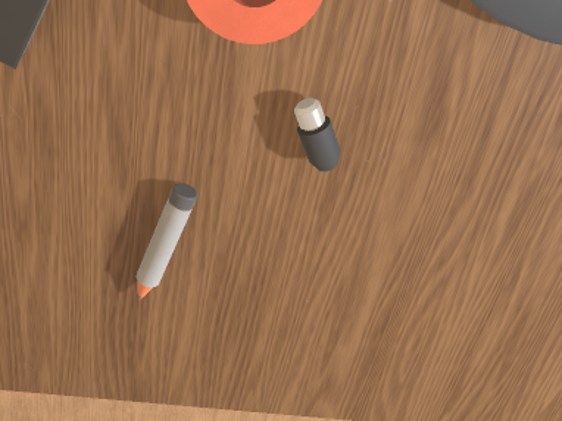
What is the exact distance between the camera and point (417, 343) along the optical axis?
0.529 meters

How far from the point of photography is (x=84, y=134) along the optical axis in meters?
0.419

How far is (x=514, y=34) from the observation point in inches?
15.58

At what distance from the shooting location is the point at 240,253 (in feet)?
1.556

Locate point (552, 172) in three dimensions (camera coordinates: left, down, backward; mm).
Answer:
(-158, -22, -448)

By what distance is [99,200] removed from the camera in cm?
44.6

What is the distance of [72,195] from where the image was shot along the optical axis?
0.442 m

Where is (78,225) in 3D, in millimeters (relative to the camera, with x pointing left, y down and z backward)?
(123, 9, -456)

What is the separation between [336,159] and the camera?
16.41 inches

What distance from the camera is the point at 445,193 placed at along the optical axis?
1.487 feet
